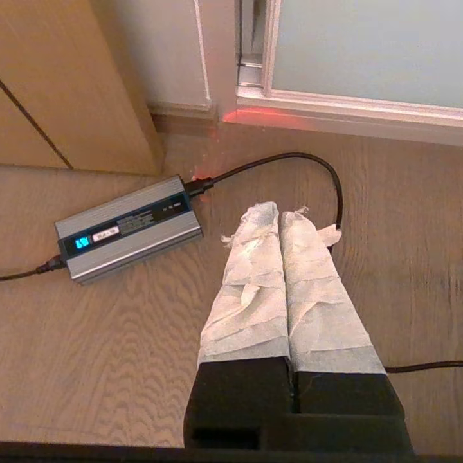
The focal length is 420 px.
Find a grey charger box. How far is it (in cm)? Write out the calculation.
Position in the image: (121, 232)
Edge pixels: (61, 256), (190, 204)
Apparent span = √((190 - 61)² + (256 - 204)²) = 139 px
True span ≈ 22.8 cm
Distance = focal length × true span / apparent span = 420 × 22.8 / 139 = 68.9 cm
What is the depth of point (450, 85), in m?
0.69
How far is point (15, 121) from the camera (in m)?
0.62
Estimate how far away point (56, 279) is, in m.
0.74
